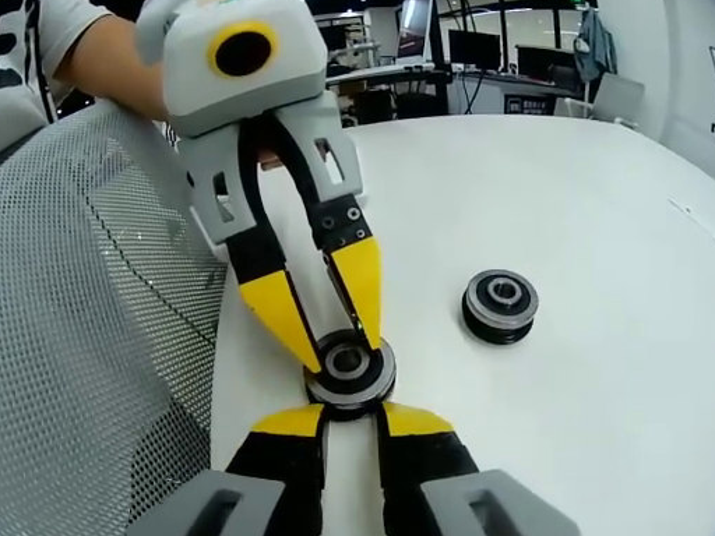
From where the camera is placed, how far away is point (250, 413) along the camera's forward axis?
0.127m

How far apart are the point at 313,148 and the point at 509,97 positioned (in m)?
2.086

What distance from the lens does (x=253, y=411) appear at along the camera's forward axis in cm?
12.8

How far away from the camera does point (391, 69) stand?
578 mm

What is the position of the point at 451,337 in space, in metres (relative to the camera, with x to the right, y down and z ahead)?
(0.051, 0.037, 0.150)

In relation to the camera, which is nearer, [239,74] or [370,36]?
[239,74]

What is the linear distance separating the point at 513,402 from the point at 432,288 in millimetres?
87

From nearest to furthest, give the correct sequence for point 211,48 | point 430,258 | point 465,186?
point 211,48
point 430,258
point 465,186

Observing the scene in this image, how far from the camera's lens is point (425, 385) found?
13.0cm

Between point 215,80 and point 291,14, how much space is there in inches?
1.40

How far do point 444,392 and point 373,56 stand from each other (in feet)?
13.996

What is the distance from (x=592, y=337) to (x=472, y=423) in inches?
3.68

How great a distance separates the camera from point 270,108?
0.114 meters

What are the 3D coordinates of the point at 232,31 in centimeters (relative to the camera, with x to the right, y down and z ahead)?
(-3.9, -7.7, 6.7)

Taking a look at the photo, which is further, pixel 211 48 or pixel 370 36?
pixel 370 36

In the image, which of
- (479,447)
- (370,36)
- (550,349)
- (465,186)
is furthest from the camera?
(370,36)

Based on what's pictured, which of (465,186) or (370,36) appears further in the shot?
(370,36)

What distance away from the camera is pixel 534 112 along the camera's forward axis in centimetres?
161.9

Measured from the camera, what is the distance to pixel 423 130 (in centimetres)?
48.6

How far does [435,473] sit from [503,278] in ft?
0.383

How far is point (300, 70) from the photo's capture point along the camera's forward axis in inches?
3.48

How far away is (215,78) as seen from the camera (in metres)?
0.078

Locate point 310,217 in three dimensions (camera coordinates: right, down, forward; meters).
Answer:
(-0.020, -0.022, 0.125)
